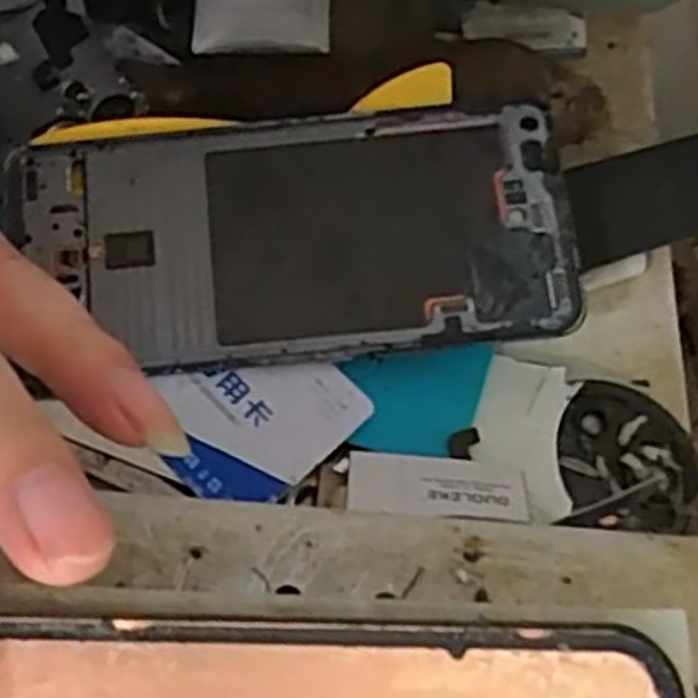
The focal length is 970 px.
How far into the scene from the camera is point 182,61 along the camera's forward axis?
0.32 m

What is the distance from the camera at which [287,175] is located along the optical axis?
287 mm

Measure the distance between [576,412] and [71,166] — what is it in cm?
16.9

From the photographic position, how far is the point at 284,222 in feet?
0.93

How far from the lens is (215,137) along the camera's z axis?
0.29 metres

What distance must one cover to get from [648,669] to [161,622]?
69mm

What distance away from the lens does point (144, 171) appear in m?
0.28

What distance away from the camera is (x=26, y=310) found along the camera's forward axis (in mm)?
174

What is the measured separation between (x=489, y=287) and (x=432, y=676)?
156 mm

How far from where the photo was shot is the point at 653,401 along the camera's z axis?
300 mm

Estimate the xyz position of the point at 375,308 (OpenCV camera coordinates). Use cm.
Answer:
(0.7, -1.2, 27.5)

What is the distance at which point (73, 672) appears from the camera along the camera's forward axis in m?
0.14

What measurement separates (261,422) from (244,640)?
5.29 inches

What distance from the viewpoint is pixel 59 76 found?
12.33 inches

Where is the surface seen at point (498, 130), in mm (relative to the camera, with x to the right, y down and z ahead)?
(44, -66, 294)

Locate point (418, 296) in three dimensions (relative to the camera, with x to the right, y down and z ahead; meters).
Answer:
(0.019, -0.015, 0.276)
